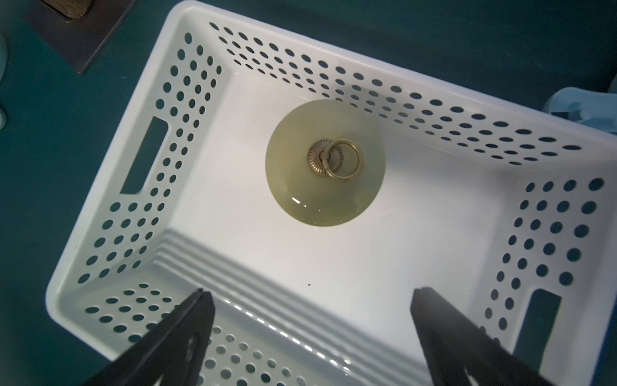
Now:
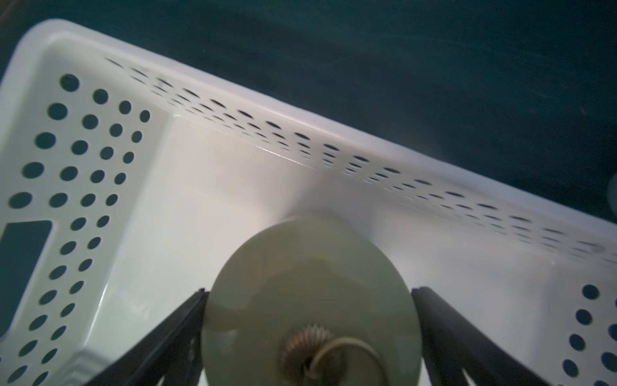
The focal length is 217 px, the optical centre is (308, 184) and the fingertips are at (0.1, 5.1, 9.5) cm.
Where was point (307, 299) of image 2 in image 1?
[321, 130]
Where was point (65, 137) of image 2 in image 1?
[182, 71]
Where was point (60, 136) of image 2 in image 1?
[180, 70]
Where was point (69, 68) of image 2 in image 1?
[189, 29]
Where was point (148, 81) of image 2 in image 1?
[230, 38]
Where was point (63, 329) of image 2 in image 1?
[163, 206]
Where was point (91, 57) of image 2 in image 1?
[202, 22]
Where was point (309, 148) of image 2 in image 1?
[328, 78]
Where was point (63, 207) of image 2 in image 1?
[175, 117]
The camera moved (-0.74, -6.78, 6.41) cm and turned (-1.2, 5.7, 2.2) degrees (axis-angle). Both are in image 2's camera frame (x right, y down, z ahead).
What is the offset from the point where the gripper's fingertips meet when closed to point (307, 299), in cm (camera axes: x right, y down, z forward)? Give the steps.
Same point in image 1: (321, 130)
Lens distortion: small, but non-square pixels can throw off triangulation
Depth ≈ 6.8 cm
Right of the camera ≈ 0.0 cm
Down from the camera ≈ 3.4 cm
From the fingertips = (right, down, depth) - fingertips = (0.0, 3.4, 6.8) - (0.1, 5.1, 9.5) = (-0.1, -1.7, -2.7) cm
Between the fingers? no
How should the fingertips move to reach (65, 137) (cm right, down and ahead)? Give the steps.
Same point in image 1: (182, 71)
Lens distortion: small
Without the rotation = (182, 71) rotated by (1.2, -5.7, -2.2) degrees = (145, 63)
Disparity in x = 145 - 65 = 80 px
Pixels from centre = 145 - 308 = -163 px
Depth = (focal length · move right - pixels from centre · move ahead) / disparity = (217 · (-0.74) - (-163) · 6.41) / 80 = (-160.58 - (-1044.83)) / 80 = 884.25 / 80 = 11.1 cm
Right of the camera ≈ -12.5 cm
Down from the camera ≈ -2.2 cm
From the fingertips = (right, down, depth) - fingertips = (-12.5, -2.2, 11.1) - (0.1, 5.1, 9.5) = (-12.6, -7.3, 1.6) cm
Between the fingers? no
